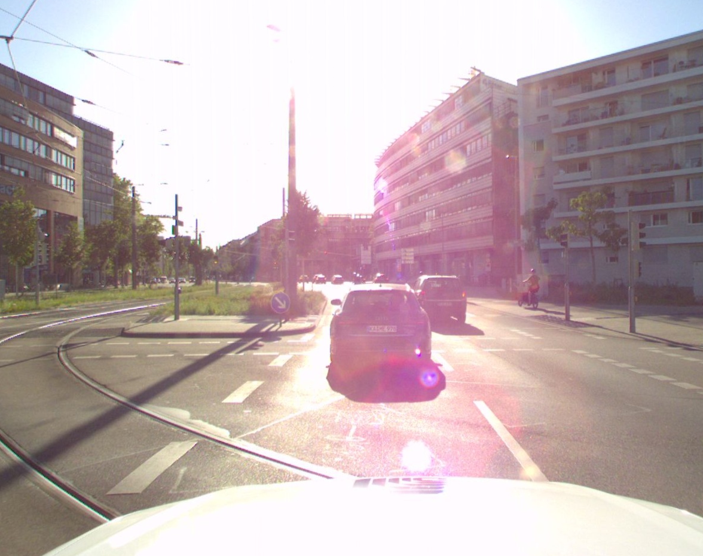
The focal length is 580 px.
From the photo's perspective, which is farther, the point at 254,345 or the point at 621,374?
the point at 254,345

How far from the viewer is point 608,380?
8.41 m

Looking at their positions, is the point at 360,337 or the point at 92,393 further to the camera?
the point at 360,337

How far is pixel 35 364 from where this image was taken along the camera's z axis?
1129 cm

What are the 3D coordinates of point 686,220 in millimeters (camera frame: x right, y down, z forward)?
(28726, -4815, 47171)

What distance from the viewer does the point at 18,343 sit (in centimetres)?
1568

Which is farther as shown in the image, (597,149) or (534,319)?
(597,149)

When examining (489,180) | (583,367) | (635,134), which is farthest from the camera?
(489,180)

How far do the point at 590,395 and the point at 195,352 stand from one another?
8401 millimetres

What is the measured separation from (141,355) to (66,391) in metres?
3.95

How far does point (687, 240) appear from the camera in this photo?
47.1 meters

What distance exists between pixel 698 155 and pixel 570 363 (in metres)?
45.7

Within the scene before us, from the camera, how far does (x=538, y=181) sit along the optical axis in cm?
5766

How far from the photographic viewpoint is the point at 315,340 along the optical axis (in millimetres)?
15423

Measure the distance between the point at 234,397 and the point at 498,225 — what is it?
58.7m

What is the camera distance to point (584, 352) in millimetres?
12274

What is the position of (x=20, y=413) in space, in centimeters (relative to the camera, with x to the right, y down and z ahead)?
(-375, 151, 701)

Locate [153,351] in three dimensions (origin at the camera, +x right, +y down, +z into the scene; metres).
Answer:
(-4.22, 1.56, 13.02)

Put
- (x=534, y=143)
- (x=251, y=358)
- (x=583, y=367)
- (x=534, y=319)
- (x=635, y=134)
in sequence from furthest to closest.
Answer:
(x=534, y=143), (x=635, y=134), (x=534, y=319), (x=251, y=358), (x=583, y=367)

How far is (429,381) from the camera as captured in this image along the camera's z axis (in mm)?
8468

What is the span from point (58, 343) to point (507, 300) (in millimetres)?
26996

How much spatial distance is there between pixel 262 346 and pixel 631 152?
4694cm

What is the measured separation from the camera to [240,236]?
55.2 m
